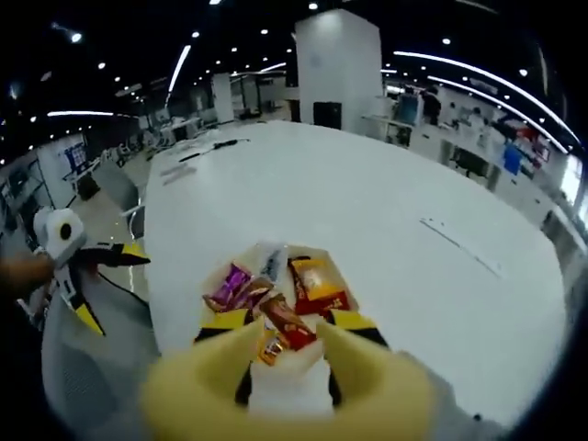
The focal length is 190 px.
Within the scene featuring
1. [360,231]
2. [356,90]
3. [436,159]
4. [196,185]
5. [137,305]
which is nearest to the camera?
[137,305]

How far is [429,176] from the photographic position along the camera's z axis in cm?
58.1

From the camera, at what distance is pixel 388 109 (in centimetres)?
196.9

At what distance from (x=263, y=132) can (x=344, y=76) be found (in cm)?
188.9

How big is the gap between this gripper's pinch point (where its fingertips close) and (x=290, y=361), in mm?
127

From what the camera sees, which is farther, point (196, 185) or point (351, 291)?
point (196, 185)

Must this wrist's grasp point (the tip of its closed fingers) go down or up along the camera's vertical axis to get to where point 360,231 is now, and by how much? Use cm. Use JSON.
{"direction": "up", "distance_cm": 4.3}

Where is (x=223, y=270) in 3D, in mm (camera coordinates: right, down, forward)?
(-102, 69, 282)

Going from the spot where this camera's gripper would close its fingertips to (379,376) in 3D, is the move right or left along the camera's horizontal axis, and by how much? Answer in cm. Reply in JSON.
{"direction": "right", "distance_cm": 1.8}

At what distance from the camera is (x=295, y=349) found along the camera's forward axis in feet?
0.656

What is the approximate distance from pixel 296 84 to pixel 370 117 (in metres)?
1.559

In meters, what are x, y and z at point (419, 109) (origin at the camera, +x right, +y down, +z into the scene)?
(1.423, -1.276, 1.477)

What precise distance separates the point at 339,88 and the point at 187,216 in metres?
2.759

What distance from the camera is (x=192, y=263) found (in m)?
0.331

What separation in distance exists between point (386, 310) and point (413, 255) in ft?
0.451

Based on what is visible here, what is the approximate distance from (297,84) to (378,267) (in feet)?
11.497

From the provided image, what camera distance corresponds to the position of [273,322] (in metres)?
0.228

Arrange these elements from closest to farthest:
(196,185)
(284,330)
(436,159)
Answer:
(284,330) < (196,185) < (436,159)

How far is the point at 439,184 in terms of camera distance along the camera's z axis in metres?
0.537

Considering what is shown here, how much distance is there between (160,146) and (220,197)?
5488 millimetres

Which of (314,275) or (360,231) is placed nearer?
(314,275)

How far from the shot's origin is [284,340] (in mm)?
207

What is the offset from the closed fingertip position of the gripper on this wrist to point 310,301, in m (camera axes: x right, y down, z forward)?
(0.016, 0.047, 0.117)

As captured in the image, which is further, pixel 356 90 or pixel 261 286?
pixel 356 90

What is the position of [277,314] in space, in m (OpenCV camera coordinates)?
(-0.017, 0.115, 0.231)

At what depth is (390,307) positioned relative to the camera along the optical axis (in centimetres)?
24.0

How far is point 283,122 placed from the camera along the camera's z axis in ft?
4.939
